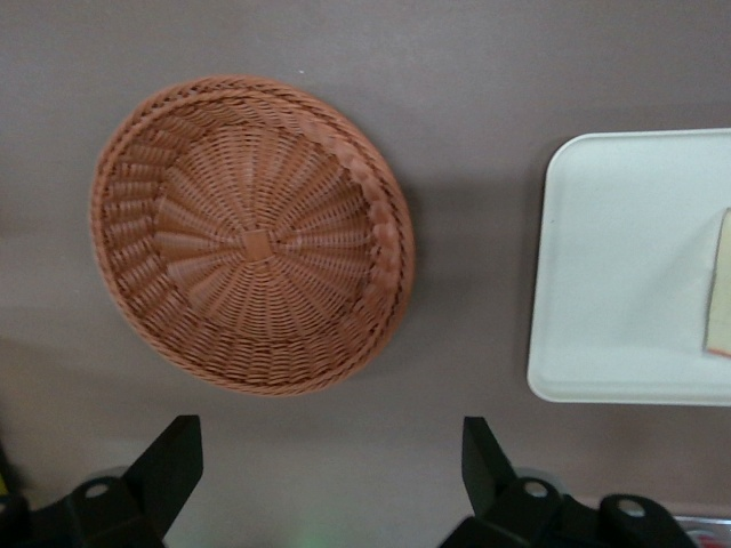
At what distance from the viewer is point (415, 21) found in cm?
35.9

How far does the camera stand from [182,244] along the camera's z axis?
44.0 centimetres

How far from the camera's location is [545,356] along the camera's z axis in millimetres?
452

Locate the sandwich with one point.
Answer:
[720, 285]

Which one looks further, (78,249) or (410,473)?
(410,473)

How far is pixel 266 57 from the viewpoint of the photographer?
38.0 cm

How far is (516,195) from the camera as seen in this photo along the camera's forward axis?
400 mm

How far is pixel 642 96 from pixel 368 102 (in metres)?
0.226

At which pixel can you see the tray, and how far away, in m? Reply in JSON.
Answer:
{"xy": [623, 263], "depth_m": 0.410}

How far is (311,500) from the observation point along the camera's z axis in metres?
0.560

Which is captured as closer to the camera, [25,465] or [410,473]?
[410,473]

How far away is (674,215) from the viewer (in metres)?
0.390

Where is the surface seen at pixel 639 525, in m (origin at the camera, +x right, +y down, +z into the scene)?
(0.055, 0.050, 0.089)

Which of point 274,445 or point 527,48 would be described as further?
point 274,445

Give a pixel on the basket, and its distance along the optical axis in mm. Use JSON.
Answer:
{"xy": [251, 233], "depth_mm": 429}

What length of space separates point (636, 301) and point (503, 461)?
0.377m

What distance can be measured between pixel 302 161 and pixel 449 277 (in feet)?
0.583

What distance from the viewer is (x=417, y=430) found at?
19.85 inches

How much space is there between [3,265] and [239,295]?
0.893 ft

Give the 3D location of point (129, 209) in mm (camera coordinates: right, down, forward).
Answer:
(-223, -66, 410)
